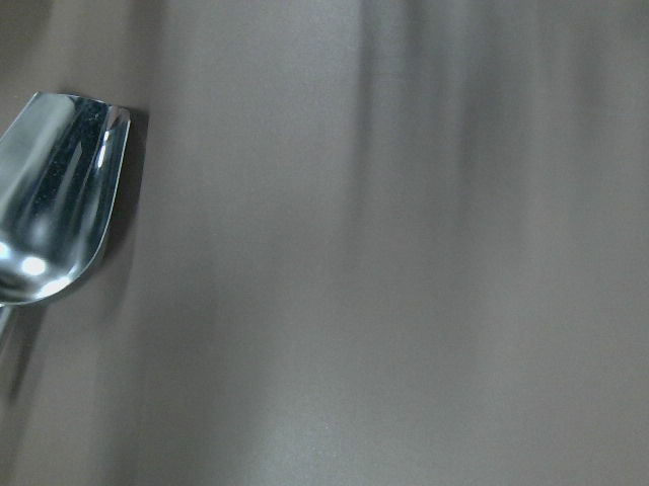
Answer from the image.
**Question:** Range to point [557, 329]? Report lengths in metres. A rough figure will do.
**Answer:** 0.31 m

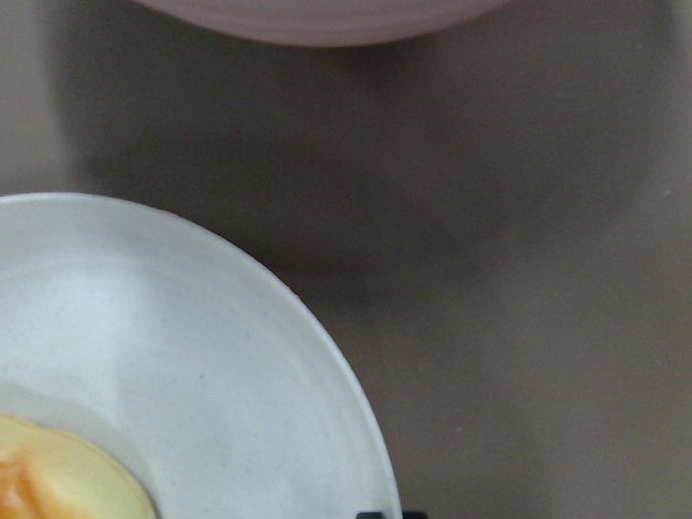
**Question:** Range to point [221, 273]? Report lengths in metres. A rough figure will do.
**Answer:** 0.15 m

